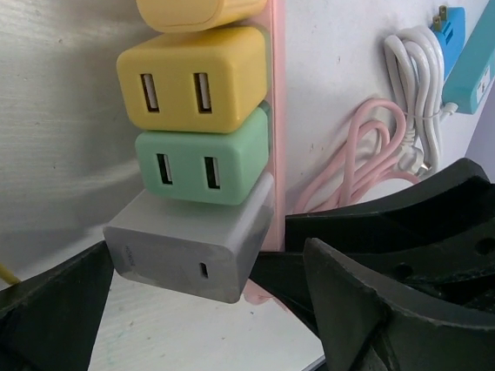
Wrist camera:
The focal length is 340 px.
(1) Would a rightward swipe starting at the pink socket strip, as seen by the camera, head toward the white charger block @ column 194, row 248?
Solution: no
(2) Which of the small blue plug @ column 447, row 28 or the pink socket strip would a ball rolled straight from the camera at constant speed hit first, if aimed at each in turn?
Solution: the pink socket strip
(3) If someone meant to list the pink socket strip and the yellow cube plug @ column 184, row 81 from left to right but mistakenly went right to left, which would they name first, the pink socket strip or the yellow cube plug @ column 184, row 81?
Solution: the pink socket strip
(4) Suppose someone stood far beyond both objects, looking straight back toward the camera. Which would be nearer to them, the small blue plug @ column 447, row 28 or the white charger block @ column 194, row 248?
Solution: the small blue plug
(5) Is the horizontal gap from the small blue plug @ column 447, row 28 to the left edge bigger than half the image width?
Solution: yes
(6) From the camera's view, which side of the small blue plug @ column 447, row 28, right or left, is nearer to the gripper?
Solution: left
